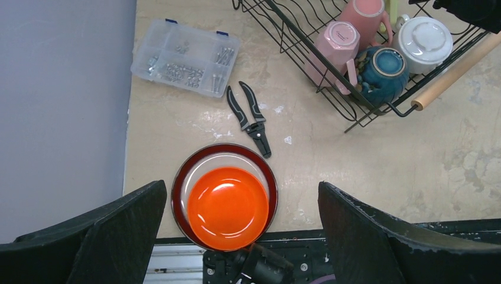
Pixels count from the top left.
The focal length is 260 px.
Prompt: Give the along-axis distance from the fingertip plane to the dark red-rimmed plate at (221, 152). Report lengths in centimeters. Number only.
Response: 24.8

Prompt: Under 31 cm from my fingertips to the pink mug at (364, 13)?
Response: No

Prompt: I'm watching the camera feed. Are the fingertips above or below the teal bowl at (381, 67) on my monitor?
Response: Below

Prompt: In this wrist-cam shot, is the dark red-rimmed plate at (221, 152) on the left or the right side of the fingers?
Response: left

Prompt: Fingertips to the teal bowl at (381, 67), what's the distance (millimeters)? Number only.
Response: 432

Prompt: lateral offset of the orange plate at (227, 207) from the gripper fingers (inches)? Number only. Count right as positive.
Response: -1.7

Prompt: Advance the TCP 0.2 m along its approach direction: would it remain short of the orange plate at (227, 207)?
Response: No

